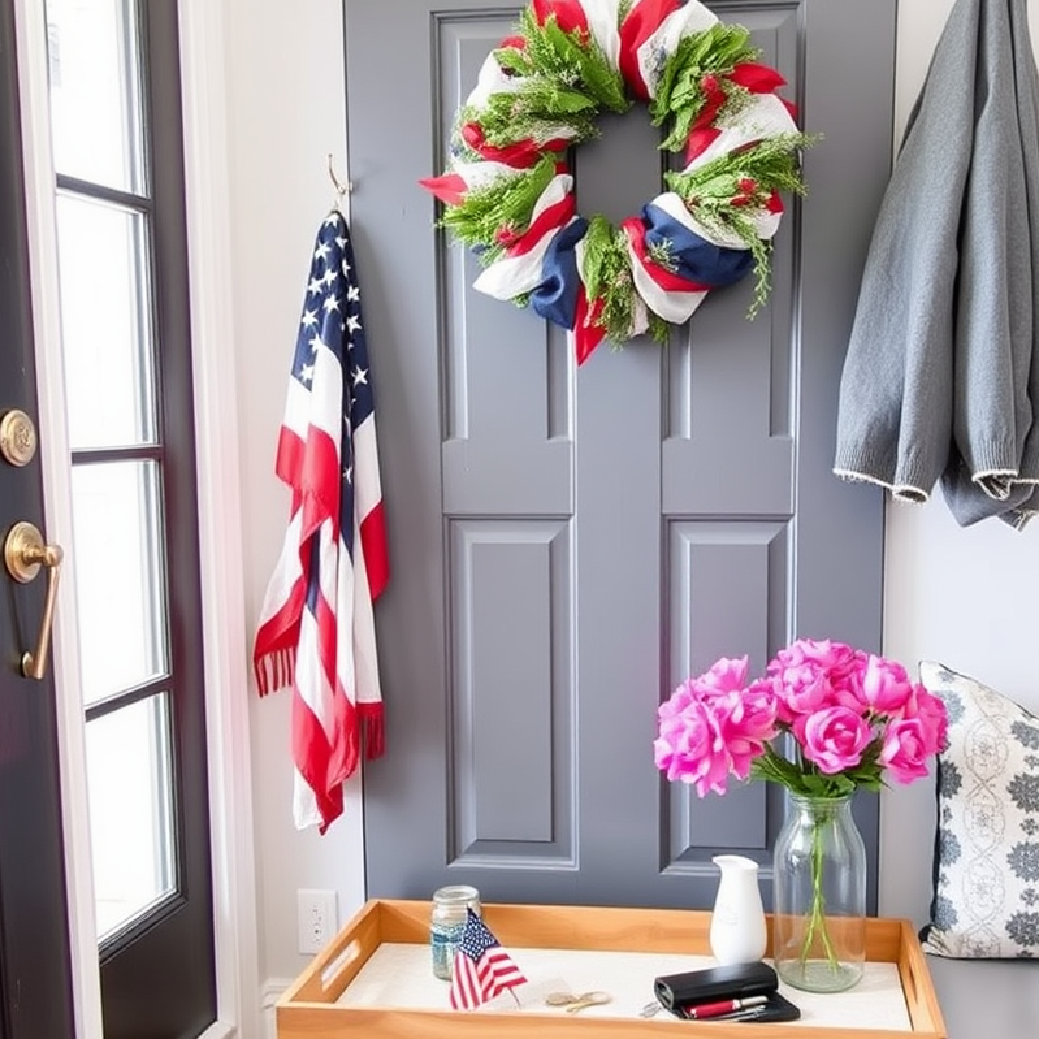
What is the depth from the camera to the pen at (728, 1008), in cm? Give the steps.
Edge pixels: (685, 1016), (774, 1000)
Physical size across the line of sight ≈ 12.6 cm
Size in the image = sqrt((774 - 685)^2 + (1016 - 1000)^2) = 90 px
Focal length ≈ 1390 px
Distance = focal length * physical size / size in the image = 1390 * 12.6 / 90 = 194.6 cm
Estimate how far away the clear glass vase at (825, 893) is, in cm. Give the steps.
Edge pixels: (820, 797), (820, 994)
Physical size across the line of sight ≈ 29.1 cm
Size in the image = 994 - 797 = 197 px
Distance = focal length * physical size / size in the image = 1390 * 29.1 / 197 = 205.3 cm
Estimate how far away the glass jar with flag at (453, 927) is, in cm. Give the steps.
Edge pixels: (456, 885), (450, 982)
Physical size across the line of sight ≈ 15.0 cm
Size in the image = sqrt((456 - 450)^2 + (982 - 885)^2) = 97 px
Distance = focal length * physical size / size in the image = 1390 * 15.0 / 97 = 214.9 cm
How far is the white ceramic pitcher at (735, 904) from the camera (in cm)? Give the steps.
Edge pixels: (737, 855), (737, 965)
Physical size across the line of sight ≈ 16.4 cm
Size in the image = 965 - 855 = 110 px
Distance = focal length * physical size / size in the image = 1390 * 16.4 / 110 = 207.2 cm
